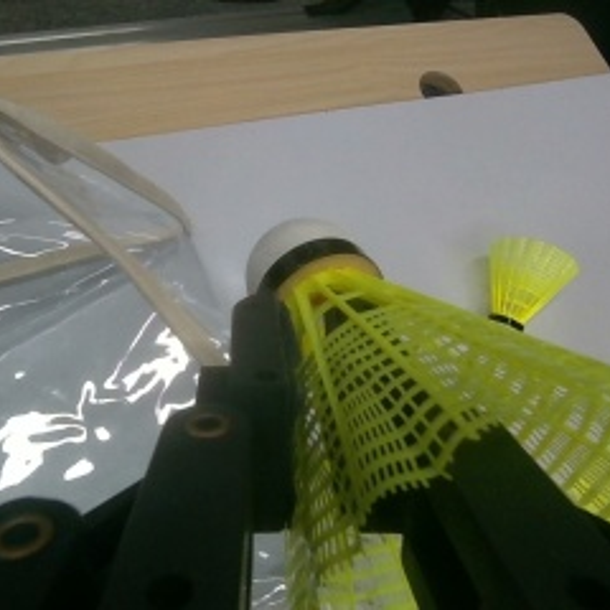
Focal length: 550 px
> In a mirror-image copy of the picture, is the yellow plastic shuttlecock at (532,265) farther left than the yellow shuttlecock skirt at (400,413)?
yes
> If a robot mixed up left and right and fetched what it thought was the right one of the yellow plastic shuttlecock at (532,265) and the yellow shuttlecock skirt at (400,413) in this image, which would it bring, the yellow plastic shuttlecock at (532,265) or the yellow shuttlecock skirt at (400,413)?
the yellow shuttlecock skirt
> Suppose a person claims the yellow shuttlecock skirt at (400,413) is farther from the lens than the yellow plastic shuttlecock at (532,265). Is that person right or wrong?
wrong
